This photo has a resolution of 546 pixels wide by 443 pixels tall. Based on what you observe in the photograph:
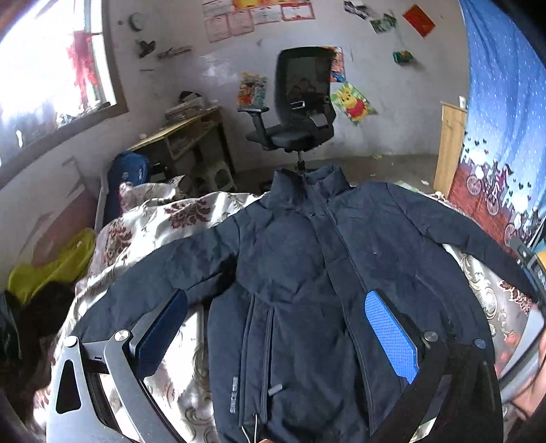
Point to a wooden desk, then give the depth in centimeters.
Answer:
(183, 136), 111.6 centimeters

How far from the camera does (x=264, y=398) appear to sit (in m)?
0.199

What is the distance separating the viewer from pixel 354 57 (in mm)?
1390

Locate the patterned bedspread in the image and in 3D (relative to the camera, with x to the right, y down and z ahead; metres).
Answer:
[177,214], at (-0.277, -0.021, 0.570)

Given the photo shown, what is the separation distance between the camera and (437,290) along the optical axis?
0.297 meters

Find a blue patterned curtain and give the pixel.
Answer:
[503,136]

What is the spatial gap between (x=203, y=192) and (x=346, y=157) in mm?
1449

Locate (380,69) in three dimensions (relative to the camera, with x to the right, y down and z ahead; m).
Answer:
(1.012, -1.455, 1.424)

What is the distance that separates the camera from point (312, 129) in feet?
3.537

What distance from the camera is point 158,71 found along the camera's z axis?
1248mm

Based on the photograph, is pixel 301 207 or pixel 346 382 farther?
pixel 301 207

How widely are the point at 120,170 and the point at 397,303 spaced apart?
1121 millimetres

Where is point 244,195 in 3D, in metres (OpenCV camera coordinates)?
(-0.099, -0.089, 0.723)

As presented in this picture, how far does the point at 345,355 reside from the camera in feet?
0.818

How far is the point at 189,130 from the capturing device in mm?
1197

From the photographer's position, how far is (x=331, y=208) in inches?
22.06

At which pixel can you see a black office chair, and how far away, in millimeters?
[300,114], 1035 millimeters

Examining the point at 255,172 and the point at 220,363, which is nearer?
the point at 220,363

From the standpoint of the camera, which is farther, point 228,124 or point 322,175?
point 228,124

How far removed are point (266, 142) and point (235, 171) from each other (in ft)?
3.466

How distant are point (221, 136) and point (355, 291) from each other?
1.935 m

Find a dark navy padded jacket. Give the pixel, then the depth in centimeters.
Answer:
[308,280], 38.6 centimeters
